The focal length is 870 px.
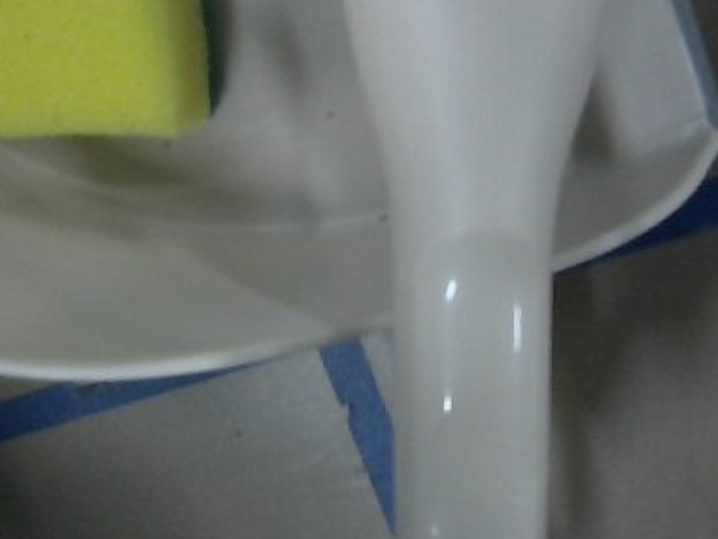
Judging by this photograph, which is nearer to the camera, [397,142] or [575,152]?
[397,142]

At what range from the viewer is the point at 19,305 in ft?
0.506

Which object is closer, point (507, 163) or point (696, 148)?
point (507, 163)

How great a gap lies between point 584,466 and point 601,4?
0.361ft

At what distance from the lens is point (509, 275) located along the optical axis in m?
0.122

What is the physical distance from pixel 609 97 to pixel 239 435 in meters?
0.111

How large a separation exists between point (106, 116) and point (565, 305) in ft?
0.320

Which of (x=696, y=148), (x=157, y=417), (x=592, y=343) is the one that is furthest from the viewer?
(x=157, y=417)

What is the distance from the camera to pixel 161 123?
153mm

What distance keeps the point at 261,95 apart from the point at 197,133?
0.051 feet

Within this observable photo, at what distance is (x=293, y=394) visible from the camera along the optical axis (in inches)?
7.80

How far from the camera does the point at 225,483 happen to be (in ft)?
0.681

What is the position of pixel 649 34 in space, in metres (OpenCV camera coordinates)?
(0.054, -0.044, 0.162)

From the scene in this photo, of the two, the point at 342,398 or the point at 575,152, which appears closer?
the point at 575,152

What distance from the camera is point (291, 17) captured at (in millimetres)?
171

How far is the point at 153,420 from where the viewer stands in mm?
205

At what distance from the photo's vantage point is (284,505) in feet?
0.680

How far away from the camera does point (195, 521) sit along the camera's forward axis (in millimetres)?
212

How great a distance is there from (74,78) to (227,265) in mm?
47

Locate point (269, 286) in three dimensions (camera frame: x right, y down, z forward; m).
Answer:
(-0.018, 0.003, 0.172)

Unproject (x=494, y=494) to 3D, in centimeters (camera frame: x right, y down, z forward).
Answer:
(2.0, 3.3, 12.6)

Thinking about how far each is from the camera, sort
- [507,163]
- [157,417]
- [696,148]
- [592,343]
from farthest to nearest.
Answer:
[157,417], [592,343], [696,148], [507,163]

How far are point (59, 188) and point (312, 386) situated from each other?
0.223 ft
